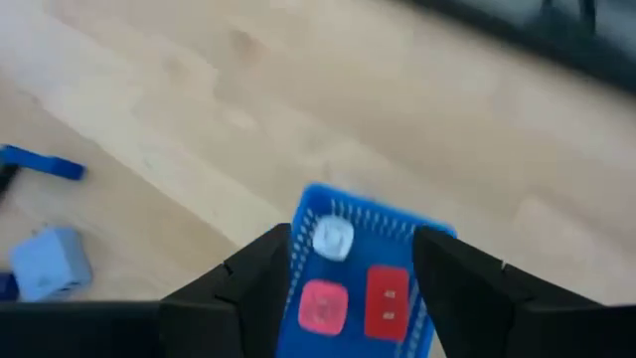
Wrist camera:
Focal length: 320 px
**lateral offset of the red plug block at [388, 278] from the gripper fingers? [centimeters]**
right 3.6

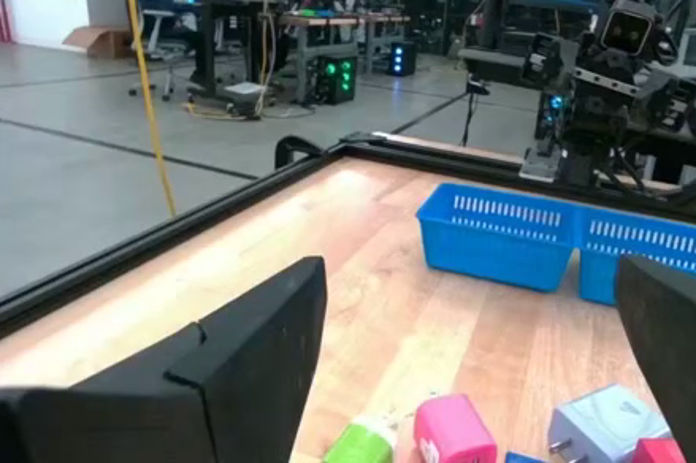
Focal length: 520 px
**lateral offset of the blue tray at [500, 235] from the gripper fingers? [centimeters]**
right 6.0

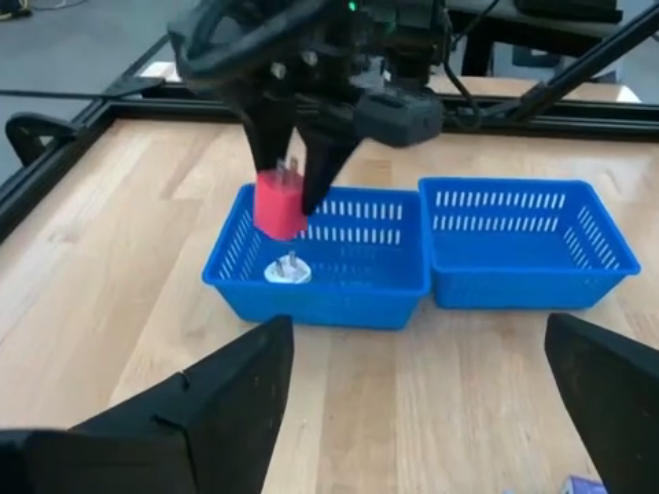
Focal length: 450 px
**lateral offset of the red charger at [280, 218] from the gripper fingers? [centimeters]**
left 7.7

